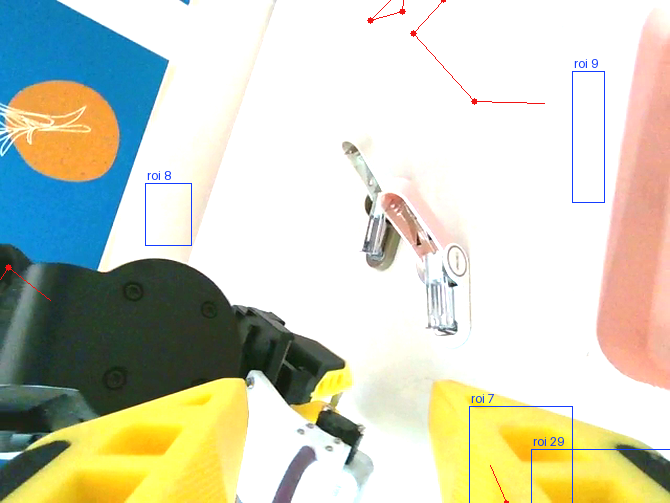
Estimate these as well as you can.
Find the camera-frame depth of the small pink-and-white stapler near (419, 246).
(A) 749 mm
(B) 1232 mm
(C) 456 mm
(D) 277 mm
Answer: D
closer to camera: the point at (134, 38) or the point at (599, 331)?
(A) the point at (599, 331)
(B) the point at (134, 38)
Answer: A
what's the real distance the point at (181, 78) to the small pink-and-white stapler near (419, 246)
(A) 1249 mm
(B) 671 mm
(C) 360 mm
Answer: B
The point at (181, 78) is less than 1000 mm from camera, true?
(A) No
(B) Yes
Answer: B
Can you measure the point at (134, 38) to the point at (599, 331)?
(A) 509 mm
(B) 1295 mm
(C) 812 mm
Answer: C
